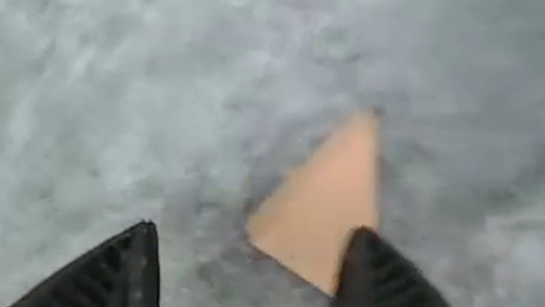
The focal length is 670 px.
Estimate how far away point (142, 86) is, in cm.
12.9
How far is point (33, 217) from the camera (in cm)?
13.6
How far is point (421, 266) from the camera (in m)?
0.15
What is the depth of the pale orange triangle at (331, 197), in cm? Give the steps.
Actual size ≈ 3.5 cm
Edges: (283, 264), (379, 132)
Apparent size = √((379 − 283)² + (264 − 132)²) = 163 px
Distance from the camera = focal length × actual size / apparent size = 670 × 3.5 / 163 = 14.4 cm
